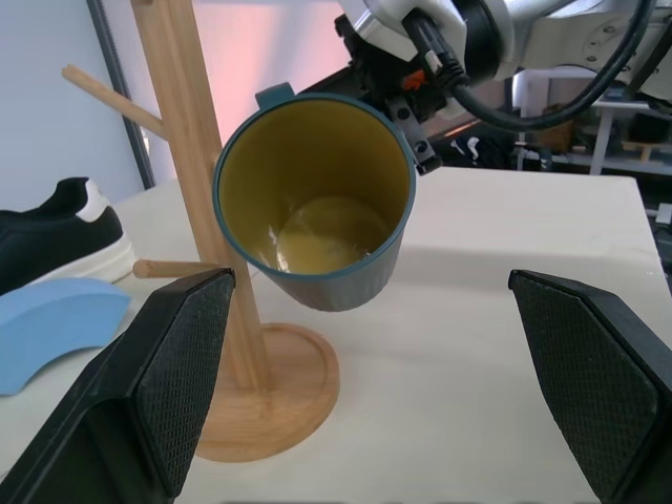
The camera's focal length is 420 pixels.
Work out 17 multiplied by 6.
17 multiplied by 6 is 102.
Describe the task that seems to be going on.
Robot arms seem to be hanging a mug on a wooden stand or taking it off.
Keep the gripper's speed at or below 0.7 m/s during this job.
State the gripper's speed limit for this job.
0.7 m/s
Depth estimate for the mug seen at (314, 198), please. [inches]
9in
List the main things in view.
Mug, wooden stand with pegs, shoe, light blue curved object, white table, robot arm, gripper fingers
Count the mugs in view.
There is one mug.
